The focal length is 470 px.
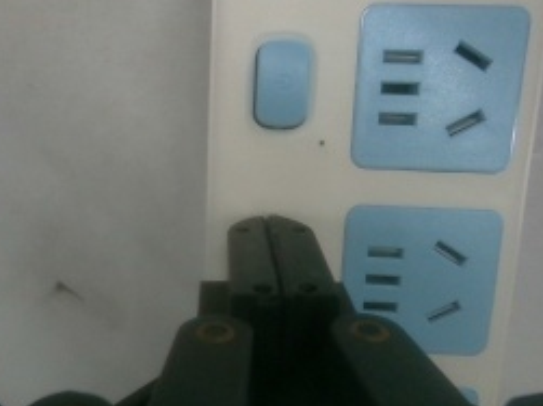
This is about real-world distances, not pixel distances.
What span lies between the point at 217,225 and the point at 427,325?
53 millimetres

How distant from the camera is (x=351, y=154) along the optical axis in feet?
0.347

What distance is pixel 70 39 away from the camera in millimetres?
129

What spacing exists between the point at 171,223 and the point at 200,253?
12mm

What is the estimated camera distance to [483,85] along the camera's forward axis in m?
0.104

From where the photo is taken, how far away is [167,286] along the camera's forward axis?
14.1 centimetres

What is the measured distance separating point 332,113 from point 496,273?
0.051 m

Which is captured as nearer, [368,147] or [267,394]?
[267,394]

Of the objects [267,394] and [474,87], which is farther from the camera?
[474,87]

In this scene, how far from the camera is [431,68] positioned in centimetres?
10.4

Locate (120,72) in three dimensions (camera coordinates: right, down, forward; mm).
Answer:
(-43, -37, 131)

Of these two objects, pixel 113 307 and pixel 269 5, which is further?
pixel 113 307

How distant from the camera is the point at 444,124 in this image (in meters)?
0.105

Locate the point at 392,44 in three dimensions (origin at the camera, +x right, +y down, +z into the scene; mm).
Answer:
(25, -33, 103)

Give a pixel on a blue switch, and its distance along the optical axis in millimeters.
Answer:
(282,83), 102 millimeters

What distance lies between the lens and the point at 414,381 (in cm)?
6.2

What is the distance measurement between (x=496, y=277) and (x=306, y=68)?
6.3cm

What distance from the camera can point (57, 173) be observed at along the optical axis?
13.4 cm
